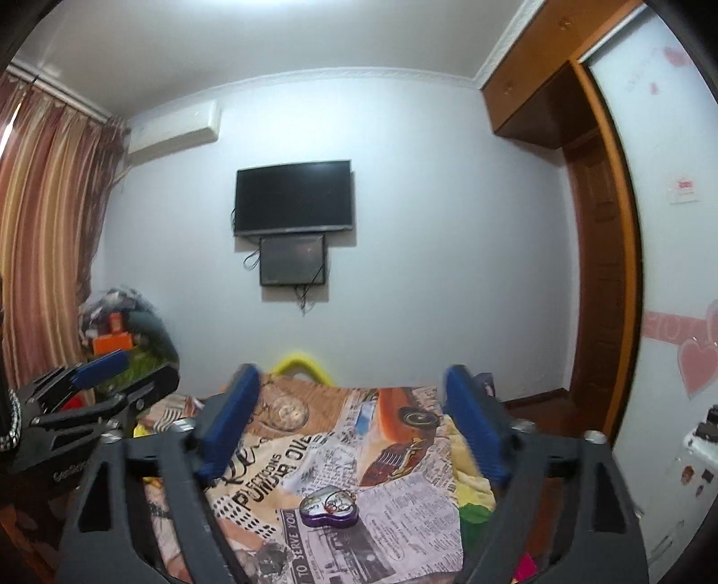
depth reading for the point at (484, 295) ... 166 cm.
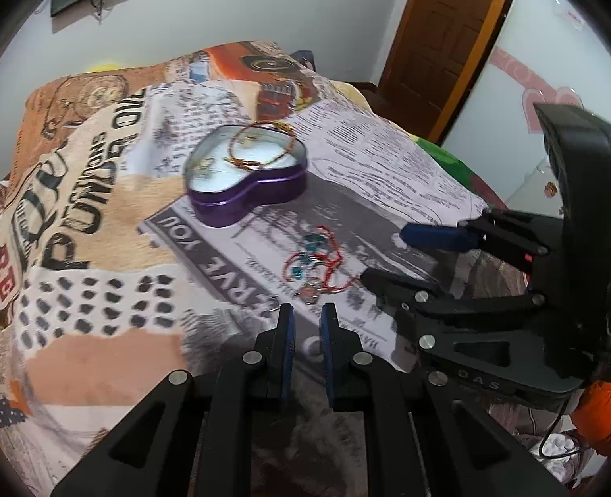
depth reading for the point at (270, 203) ... 19 cm.
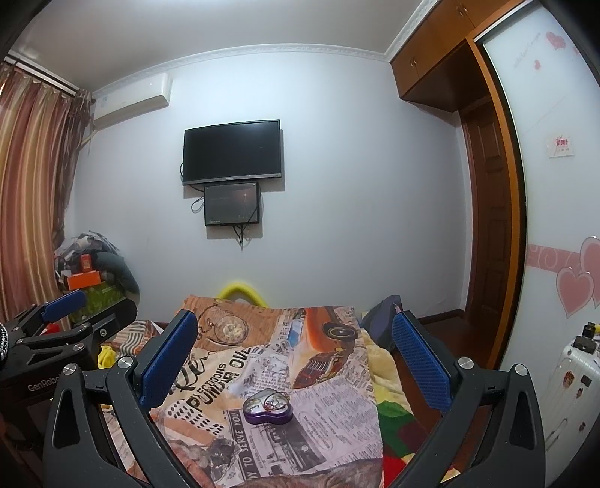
depth reading for the point at (108, 184) ... 151 cm.
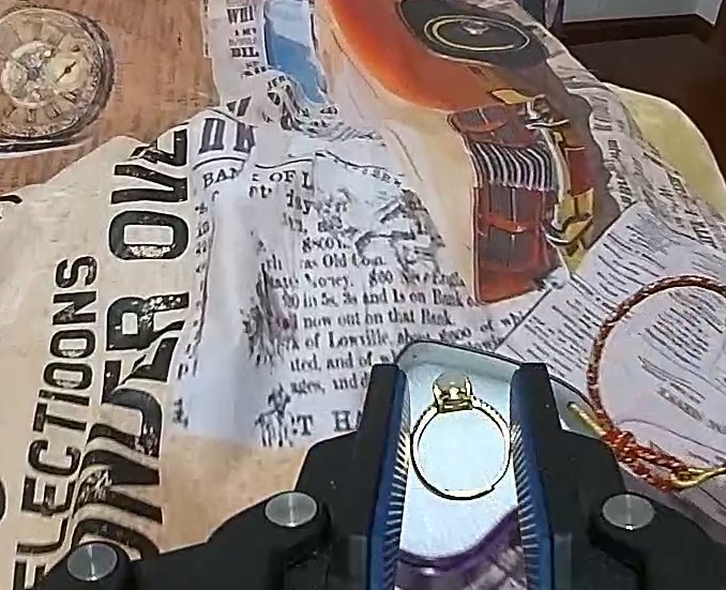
depth reading for the point at (466, 354) ... 27 cm.
